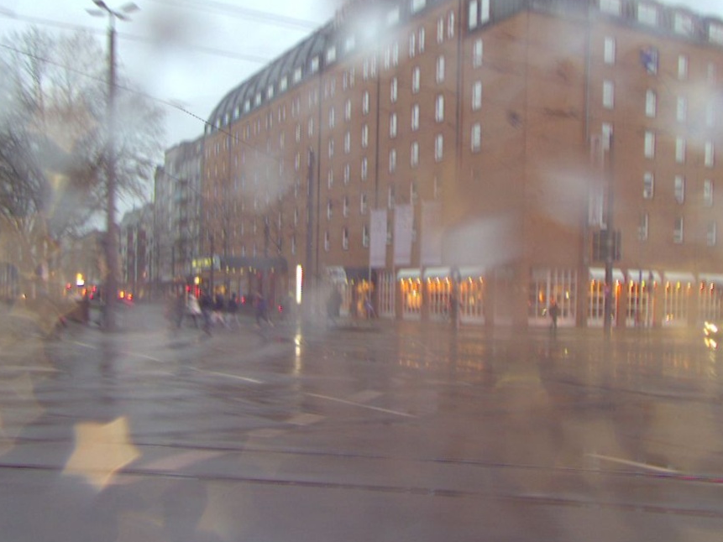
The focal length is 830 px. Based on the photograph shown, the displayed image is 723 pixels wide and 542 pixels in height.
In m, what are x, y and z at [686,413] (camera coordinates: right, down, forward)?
(4.43, 1.89, 11.79)

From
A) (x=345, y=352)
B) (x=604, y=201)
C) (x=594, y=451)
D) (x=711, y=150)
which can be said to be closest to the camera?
(x=594, y=451)

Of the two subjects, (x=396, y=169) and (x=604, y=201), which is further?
(x=396, y=169)

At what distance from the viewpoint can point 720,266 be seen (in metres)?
65.4

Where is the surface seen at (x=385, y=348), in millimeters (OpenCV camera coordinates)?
(1201, 3926, 43264)

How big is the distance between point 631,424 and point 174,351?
2540cm

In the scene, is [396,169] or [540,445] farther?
[396,169]

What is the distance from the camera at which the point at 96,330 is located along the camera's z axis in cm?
3297

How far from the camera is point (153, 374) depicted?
33470 millimetres

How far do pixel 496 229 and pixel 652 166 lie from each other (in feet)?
45.1

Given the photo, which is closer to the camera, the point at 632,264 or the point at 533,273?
the point at 533,273

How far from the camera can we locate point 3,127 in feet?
194

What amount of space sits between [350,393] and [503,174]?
4290 cm

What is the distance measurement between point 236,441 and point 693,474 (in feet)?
14.7

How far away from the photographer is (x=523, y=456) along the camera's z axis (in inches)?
337

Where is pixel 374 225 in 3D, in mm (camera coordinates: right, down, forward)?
(821, -3144, 60159)

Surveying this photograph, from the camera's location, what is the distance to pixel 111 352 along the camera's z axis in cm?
3303

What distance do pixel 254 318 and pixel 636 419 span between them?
34539 mm

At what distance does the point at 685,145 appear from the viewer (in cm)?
6308

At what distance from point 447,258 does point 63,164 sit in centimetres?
2702

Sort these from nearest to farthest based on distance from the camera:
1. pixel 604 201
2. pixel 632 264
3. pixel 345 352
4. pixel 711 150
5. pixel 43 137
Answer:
pixel 345 352
pixel 604 201
pixel 43 137
pixel 632 264
pixel 711 150

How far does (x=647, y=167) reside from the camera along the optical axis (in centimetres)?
6076

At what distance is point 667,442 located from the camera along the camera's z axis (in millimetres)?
9362
